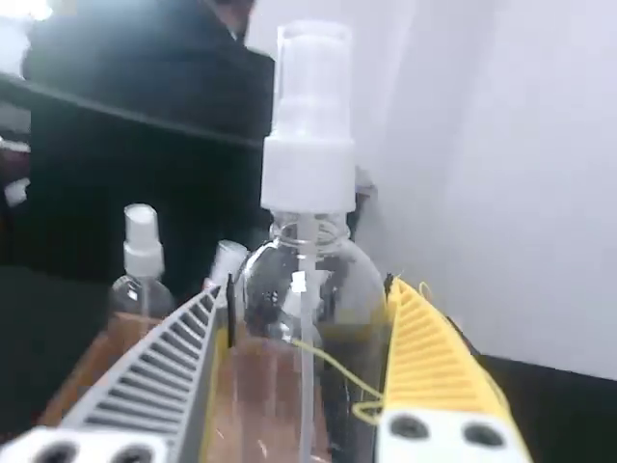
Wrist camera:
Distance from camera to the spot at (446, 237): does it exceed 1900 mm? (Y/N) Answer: N
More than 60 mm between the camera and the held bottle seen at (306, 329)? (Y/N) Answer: Y
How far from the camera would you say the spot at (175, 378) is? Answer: Close to 90 mm.
